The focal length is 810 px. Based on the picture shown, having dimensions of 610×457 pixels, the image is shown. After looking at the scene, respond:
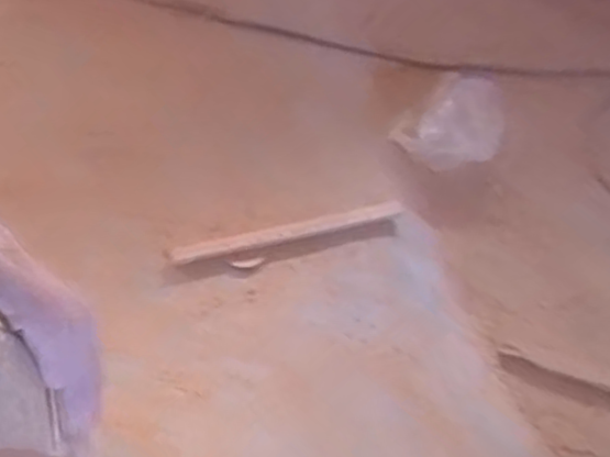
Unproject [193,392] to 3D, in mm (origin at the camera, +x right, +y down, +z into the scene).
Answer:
(-186, 275, 1338)

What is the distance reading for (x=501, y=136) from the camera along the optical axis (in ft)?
6.309

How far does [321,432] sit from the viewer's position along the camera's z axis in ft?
4.494

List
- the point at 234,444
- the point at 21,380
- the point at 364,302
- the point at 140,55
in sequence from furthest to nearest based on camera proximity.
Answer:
the point at 140,55 > the point at 364,302 > the point at 234,444 > the point at 21,380

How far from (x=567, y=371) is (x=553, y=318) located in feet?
0.363

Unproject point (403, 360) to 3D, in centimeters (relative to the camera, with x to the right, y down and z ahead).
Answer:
(16.5, 23.8, 150.2)

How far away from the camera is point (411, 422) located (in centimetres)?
144.1

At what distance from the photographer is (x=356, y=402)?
1.422 meters

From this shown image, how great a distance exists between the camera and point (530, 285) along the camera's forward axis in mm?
1779

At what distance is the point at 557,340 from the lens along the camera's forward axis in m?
1.732

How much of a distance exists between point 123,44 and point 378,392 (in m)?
0.894

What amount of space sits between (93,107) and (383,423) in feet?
2.768

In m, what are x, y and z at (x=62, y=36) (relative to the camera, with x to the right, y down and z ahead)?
(-0.521, -0.414, 1.717)

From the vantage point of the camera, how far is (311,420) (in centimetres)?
137.7

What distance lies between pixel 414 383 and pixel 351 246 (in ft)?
0.967

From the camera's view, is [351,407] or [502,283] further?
[502,283]

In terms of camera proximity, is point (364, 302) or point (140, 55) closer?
point (364, 302)

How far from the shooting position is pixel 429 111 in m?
1.918

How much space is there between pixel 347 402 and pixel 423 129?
687 mm

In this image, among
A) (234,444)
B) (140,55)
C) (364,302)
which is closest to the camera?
(234,444)

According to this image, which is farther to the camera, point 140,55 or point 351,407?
point 140,55

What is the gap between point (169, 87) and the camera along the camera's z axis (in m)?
1.700

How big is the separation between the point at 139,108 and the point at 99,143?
119 millimetres
